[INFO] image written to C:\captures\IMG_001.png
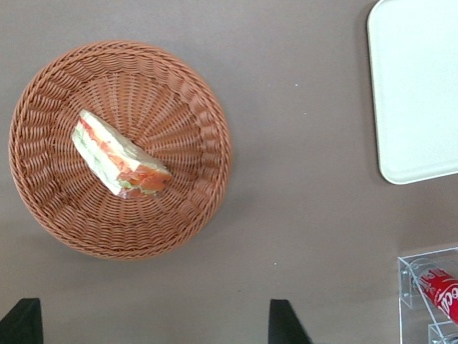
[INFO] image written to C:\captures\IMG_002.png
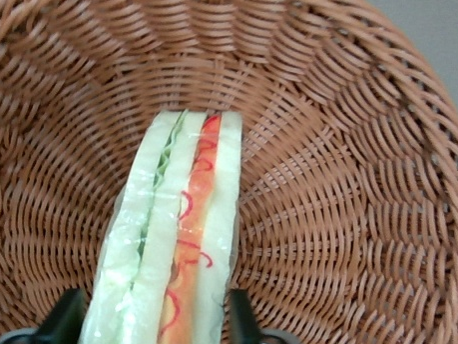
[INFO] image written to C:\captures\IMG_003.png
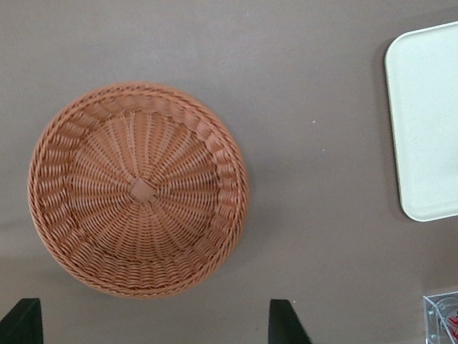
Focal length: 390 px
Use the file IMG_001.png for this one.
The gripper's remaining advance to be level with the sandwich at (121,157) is 30.0 centimetres.
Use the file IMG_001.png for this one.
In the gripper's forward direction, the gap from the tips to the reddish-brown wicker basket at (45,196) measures 37.9 centimetres.
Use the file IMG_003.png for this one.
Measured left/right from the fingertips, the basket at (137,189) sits 5.7 centimetres to the left.
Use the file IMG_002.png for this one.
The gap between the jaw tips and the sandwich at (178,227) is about 3.5 centimetres.
